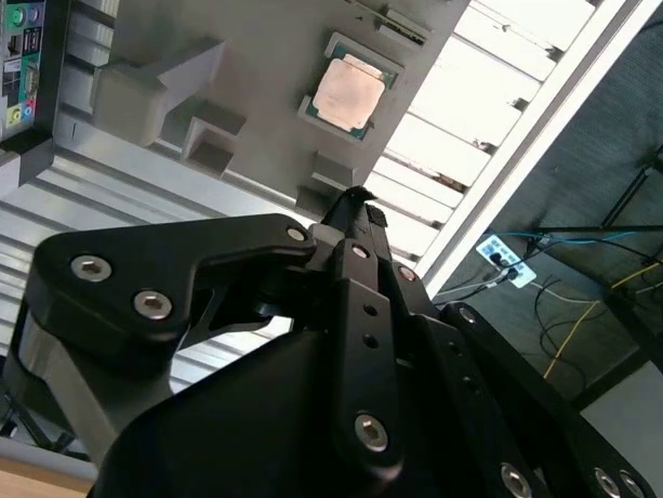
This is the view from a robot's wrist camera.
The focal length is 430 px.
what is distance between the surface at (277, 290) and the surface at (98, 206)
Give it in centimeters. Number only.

34.1

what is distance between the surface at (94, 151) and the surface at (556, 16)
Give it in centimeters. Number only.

37.2

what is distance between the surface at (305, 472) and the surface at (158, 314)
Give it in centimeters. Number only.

3.4

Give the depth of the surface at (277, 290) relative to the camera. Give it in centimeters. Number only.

11.2

